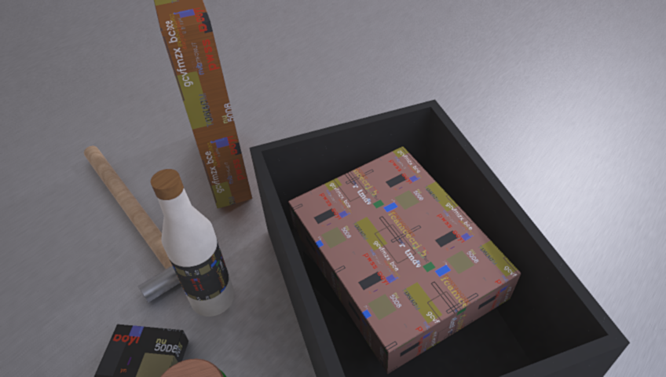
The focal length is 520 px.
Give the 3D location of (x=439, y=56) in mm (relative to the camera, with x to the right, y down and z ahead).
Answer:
(220, -272, 1081)

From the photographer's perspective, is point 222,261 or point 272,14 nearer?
point 222,261

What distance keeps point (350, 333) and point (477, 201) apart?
230 mm

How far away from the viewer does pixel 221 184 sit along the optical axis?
2.589ft

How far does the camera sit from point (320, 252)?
1.963 feet

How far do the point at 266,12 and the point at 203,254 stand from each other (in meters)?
0.809

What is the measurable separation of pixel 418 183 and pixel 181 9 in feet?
1.168

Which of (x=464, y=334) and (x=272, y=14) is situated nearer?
(x=464, y=334)

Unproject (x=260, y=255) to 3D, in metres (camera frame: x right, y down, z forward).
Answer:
(-0.105, 0.097, 0.756)

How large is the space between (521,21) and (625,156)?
1.456 ft

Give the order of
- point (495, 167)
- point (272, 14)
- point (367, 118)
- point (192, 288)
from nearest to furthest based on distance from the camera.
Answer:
point (192, 288) < point (367, 118) < point (495, 167) < point (272, 14)

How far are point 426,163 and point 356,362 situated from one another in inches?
11.96

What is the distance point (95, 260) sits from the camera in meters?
0.764

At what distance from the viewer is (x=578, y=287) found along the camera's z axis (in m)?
0.503

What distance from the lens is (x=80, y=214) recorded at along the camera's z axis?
2.717ft

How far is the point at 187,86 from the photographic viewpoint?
0.656m

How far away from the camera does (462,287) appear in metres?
0.549

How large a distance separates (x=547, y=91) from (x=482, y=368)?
0.584 m

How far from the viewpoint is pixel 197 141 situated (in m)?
0.719

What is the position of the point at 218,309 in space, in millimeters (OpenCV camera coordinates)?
(-150, 159, 687)

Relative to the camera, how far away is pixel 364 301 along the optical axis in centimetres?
54.7

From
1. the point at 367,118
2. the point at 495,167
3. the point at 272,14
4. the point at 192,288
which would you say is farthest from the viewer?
the point at 272,14

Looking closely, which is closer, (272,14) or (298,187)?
(298,187)
